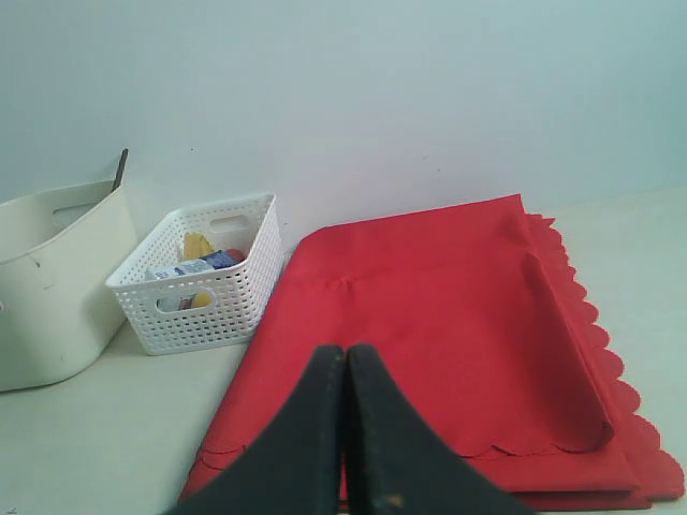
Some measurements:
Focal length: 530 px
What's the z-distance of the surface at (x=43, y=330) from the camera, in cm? The surface at (x=43, y=330) lies at roughly 50.6 centimeters from the camera.
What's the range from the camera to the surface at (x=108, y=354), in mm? The camera is separated from the surface at (x=108, y=354) by 564 millimeters.
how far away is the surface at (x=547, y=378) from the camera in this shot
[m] The distance between the lens and the surface at (x=547, y=378) is 0.395 meters.
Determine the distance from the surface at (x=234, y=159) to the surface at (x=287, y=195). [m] Taking depth into account, the surface at (x=234, y=159) and the surface at (x=287, y=195) are 0.080 meters apart.
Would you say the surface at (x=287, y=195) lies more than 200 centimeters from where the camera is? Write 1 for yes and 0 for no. 0
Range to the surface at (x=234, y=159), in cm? Relative to the camera, the surface at (x=234, y=159) sits at a depth of 66.8 centimeters.
